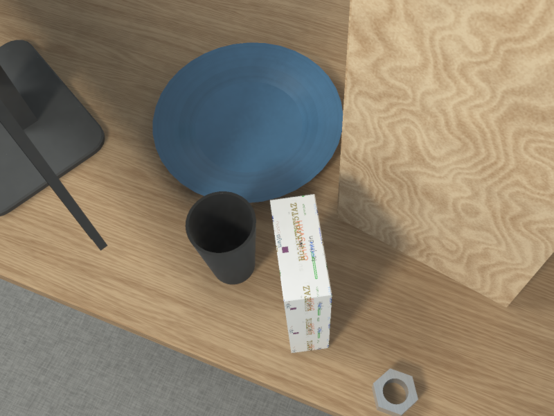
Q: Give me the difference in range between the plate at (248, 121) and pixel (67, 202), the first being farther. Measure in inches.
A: 10.8 inches
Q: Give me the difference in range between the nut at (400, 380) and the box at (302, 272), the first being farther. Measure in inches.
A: 4.3 inches
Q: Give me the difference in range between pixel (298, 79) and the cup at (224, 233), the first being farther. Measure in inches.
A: 4.3 inches
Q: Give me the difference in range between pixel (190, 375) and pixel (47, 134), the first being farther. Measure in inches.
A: 20.2 inches
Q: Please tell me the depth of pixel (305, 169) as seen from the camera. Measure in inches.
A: 29.4 inches
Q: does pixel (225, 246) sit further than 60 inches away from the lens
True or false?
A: False
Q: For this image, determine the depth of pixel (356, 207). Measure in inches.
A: 27.0 inches
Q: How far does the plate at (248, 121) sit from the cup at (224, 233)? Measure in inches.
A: 6.4 inches
